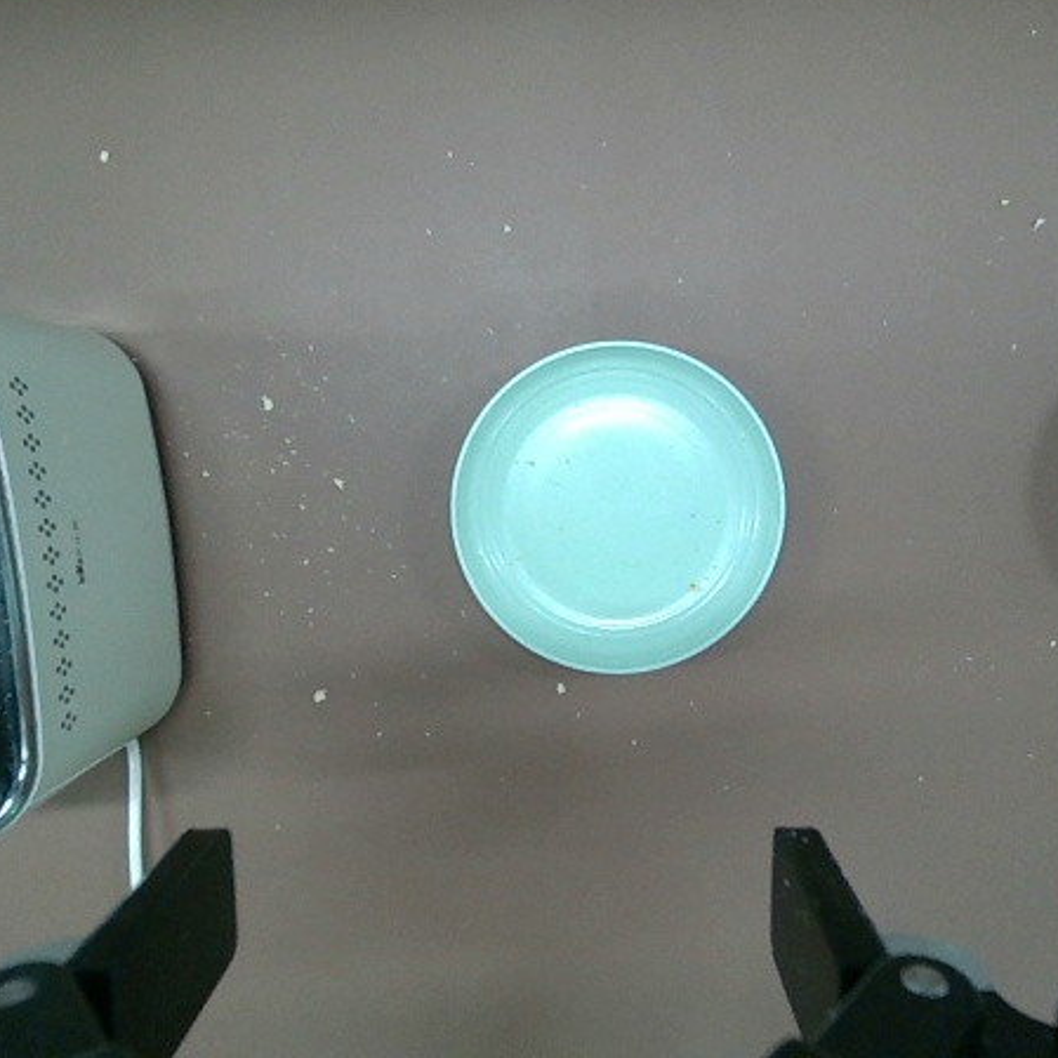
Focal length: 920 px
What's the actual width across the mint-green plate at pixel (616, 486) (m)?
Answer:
0.196 meters
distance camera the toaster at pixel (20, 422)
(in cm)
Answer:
41.0 centimeters
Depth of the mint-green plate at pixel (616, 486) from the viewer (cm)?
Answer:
55.9 centimeters
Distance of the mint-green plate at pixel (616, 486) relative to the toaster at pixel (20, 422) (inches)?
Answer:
12.5 inches
